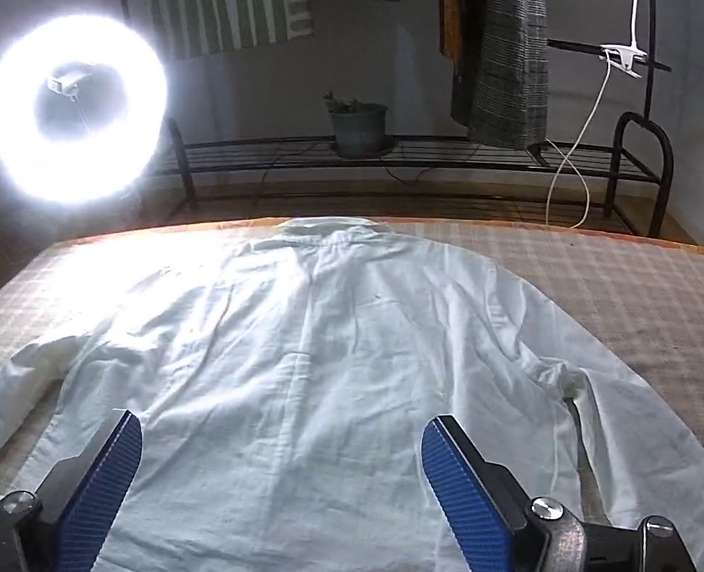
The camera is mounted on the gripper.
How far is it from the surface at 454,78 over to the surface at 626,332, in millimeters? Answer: approx 900 mm
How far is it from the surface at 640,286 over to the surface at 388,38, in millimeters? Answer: approx 1200 mm
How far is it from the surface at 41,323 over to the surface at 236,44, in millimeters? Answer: approx 863 mm
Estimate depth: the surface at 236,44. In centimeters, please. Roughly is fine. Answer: 99 cm.
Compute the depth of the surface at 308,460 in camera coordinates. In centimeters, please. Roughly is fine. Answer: Somewhere near 29 cm.
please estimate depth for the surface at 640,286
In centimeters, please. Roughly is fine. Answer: Roughly 47 cm.
